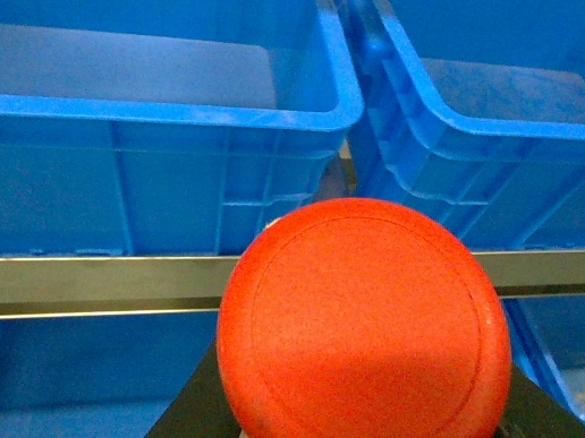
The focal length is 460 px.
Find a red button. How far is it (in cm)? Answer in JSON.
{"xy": [364, 319], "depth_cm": 6.4}
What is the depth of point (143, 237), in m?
0.325
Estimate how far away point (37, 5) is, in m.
0.494
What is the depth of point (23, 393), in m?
0.718
